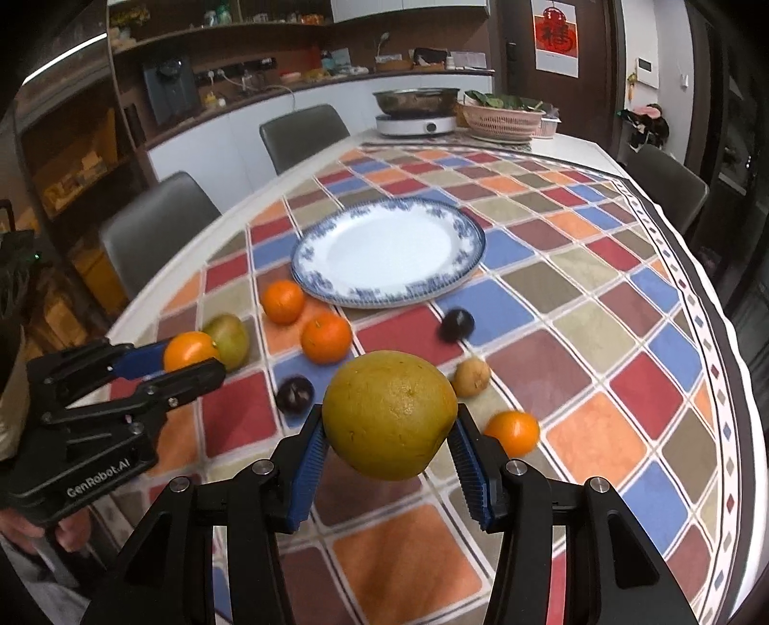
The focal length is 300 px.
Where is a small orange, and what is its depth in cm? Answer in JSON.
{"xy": [327, 335], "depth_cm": 21.2}
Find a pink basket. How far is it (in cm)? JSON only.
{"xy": [492, 122], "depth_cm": 57.6}
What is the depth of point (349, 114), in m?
1.49
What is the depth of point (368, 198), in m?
0.43
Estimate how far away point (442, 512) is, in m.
0.15
